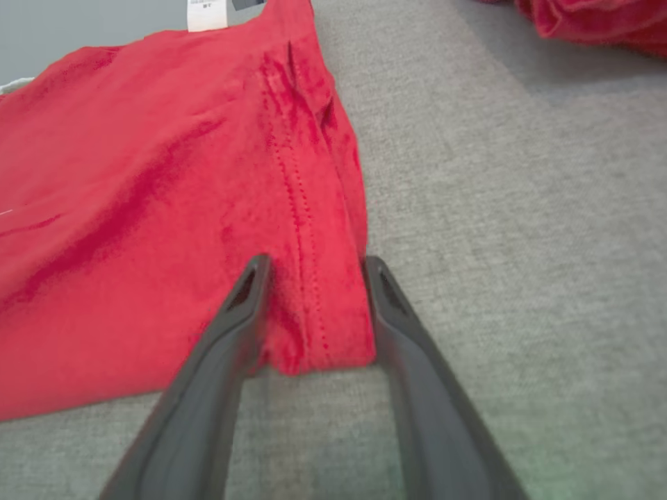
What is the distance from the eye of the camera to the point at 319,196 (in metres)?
0.108

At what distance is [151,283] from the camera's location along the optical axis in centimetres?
10.9

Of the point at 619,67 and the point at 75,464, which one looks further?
the point at 619,67

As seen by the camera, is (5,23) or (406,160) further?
(5,23)

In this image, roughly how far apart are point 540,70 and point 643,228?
0.074 meters

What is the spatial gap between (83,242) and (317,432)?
10.2cm

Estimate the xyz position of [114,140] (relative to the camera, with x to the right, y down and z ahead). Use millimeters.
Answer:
(-108, -54, 161)

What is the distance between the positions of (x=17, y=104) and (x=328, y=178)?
9.28 inches

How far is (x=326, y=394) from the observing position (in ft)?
0.284

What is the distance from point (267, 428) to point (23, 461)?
76 millimetres

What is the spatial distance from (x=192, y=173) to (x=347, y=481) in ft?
0.354

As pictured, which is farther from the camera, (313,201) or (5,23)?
(5,23)

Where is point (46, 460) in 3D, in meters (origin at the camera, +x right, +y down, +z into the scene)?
(-0.082, 0.060, 0.091)

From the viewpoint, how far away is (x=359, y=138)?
130 millimetres

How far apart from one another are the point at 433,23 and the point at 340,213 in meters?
0.126

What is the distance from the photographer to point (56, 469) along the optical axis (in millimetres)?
89

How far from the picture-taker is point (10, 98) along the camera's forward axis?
207 millimetres

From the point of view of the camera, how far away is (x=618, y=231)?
0.093 metres

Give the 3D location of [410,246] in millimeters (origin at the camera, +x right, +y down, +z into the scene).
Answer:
(23, -1, 102)

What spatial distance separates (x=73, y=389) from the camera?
0.324 feet

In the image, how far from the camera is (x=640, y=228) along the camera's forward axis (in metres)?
0.092

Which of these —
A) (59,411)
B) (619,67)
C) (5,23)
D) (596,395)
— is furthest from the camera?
(5,23)

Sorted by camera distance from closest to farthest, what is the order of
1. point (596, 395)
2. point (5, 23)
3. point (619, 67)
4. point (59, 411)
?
point (596, 395) < point (59, 411) < point (619, 67) < point (5, 23)
